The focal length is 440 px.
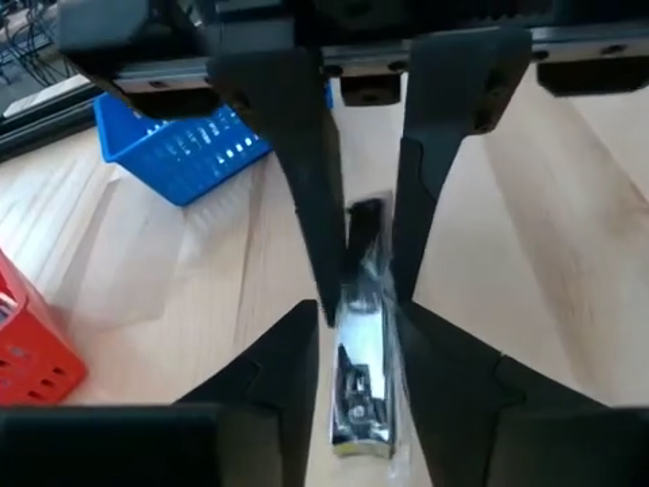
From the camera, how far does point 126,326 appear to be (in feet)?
0.767

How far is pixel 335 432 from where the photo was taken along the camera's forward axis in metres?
0.102

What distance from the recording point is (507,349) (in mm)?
157

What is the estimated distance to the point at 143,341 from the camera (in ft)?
0.730

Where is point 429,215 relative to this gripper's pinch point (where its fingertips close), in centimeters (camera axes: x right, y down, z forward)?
(1.9, -2.8, 0.8)

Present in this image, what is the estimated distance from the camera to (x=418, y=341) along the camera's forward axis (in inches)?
3.42

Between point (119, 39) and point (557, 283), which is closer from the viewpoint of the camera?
point (119, 39)

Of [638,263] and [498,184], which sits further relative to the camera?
[498,184]

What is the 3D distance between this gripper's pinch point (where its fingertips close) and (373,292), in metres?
0.015

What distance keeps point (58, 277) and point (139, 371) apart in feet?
0.405

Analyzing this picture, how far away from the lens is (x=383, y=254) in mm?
131

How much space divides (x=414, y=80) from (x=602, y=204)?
120 millimetres

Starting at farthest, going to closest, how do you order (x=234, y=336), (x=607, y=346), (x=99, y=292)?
1. (x=99, y=292)
2. (x=234, y=336)
3. (x=607, y=346)

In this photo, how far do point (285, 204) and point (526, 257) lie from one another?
0.433ft

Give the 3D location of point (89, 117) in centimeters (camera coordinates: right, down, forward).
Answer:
(-23.9, -12.8, 44.0)

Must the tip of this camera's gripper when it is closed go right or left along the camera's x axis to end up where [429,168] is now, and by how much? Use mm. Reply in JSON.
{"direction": "right", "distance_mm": 19}

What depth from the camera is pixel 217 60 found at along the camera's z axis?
4.56 inches

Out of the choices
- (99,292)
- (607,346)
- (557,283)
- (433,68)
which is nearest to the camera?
(433,68)

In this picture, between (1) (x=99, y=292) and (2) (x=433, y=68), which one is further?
(1) (x=99, y=292)

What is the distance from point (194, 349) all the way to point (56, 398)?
7.5cm

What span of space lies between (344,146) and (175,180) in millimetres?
106

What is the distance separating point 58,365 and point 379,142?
206mm

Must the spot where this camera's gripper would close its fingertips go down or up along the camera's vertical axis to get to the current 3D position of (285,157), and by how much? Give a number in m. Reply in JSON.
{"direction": "up", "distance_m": 0.044}

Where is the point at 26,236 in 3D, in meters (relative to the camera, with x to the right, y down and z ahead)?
(-0.238, -0.006, 0.343)

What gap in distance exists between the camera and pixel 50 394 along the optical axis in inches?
8.18

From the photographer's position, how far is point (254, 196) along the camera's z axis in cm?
26.9

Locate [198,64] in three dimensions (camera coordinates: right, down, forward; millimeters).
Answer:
(-39, -56, 135)
